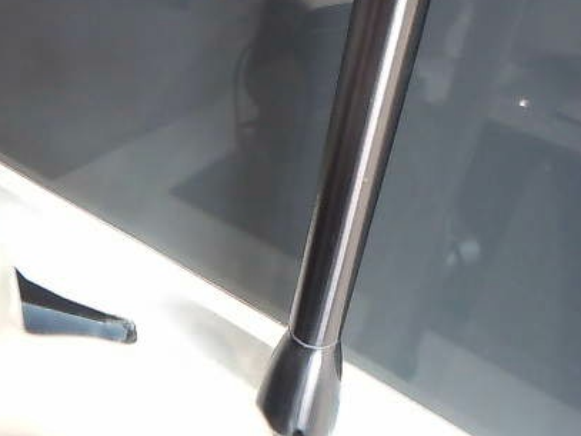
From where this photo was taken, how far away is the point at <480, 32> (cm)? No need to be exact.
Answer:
26 cm
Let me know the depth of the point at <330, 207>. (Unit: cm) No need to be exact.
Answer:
24 cm
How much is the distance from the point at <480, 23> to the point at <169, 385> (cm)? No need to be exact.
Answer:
22 cm
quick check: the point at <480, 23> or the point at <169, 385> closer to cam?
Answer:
The point at <169, 385>
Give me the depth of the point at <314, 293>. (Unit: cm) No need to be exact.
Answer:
27 cm
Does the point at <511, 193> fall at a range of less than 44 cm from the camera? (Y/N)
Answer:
Y
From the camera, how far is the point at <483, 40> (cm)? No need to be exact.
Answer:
26 cm
